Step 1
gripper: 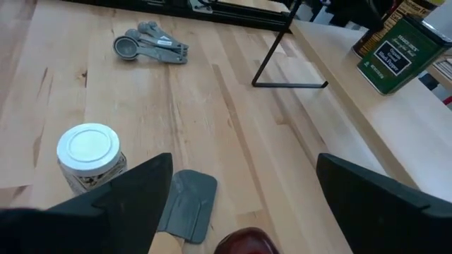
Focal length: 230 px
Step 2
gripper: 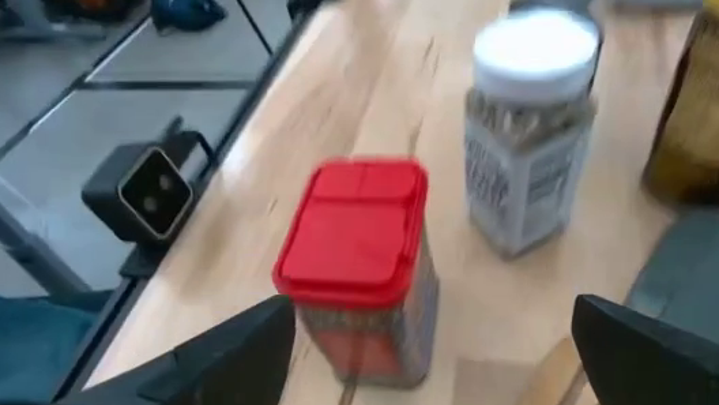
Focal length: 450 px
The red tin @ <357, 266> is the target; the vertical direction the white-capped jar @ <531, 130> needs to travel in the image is down.
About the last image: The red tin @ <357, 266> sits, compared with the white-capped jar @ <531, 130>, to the left in the photo.
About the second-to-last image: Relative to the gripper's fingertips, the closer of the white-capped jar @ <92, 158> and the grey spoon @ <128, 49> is the white-capped jar.
